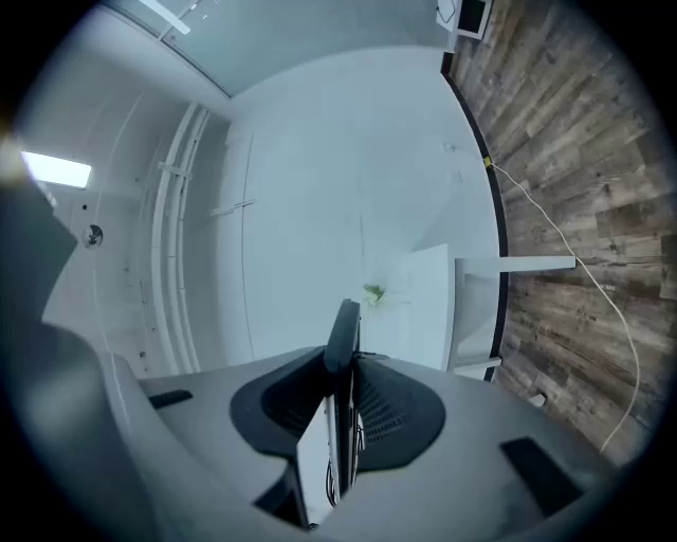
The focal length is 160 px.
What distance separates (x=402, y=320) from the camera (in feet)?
3.443

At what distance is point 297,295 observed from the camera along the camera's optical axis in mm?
1256

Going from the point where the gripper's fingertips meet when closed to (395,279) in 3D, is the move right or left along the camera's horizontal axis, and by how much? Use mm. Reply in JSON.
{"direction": "right", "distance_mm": 394}

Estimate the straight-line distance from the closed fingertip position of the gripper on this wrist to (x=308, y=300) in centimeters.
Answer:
116.8

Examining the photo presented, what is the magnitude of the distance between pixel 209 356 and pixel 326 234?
2233 millimetres

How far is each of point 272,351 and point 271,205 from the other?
53.11 inches

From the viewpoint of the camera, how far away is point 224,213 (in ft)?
4.896

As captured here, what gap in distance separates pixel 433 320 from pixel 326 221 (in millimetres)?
952

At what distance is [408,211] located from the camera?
1.025 m

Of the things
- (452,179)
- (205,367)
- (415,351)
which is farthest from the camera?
(205,367)

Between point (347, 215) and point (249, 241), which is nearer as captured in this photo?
point (347, 215)

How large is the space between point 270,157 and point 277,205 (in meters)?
0.568

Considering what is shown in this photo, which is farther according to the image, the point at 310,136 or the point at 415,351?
the point at 310,136

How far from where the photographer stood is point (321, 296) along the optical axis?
1.204 m

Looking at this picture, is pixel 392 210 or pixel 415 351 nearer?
pixel 415 351

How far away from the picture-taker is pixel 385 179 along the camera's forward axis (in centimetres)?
105.7

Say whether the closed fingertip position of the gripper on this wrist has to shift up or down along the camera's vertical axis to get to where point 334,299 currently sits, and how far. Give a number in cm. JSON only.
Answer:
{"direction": "down", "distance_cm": 18.1}

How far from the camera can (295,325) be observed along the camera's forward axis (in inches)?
49.96

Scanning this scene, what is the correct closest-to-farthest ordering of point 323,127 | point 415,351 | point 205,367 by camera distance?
point 415,351, point 323,127, point 205,367

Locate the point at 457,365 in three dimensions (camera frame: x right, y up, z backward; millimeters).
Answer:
(854, -705, -884)

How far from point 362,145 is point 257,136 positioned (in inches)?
48.77

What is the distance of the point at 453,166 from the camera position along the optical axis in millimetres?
922

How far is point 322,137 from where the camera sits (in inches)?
46.20

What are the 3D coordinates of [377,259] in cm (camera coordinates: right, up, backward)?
(26.6, 5.5, -109.0)

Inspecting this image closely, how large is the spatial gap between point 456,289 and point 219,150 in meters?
2.826

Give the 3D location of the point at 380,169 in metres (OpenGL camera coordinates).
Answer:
(0.309, 0.729, -1.063)

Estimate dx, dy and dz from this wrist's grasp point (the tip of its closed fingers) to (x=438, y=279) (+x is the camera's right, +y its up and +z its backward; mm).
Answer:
(374, 8, -426)
